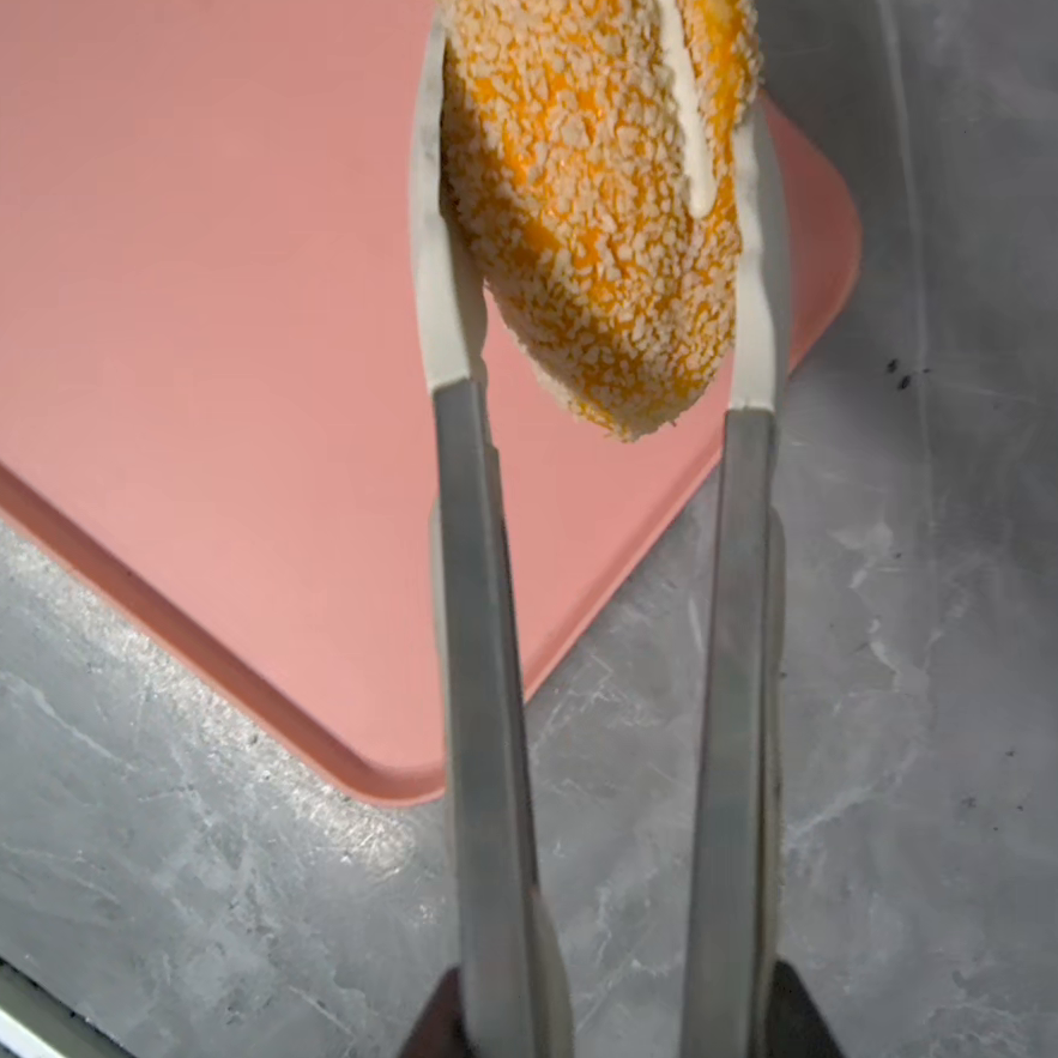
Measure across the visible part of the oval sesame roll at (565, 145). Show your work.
Real size ≈ 4.5 cm
Endpoints: (441, 145), (736, 145)
Size in the image = 736 − 441 = 295 px
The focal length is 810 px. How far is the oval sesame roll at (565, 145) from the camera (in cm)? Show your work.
Depth = focal length × real size / size in the image = 810 × 4.5 / 295 = 12.4 cm
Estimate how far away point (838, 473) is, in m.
0.311
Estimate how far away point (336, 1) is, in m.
0.275
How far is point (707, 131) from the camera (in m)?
0.116
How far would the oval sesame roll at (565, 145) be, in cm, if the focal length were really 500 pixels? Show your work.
Depth = focal length × real size / size in the image = 500 × 4.5 / 295 = 7.6 cm
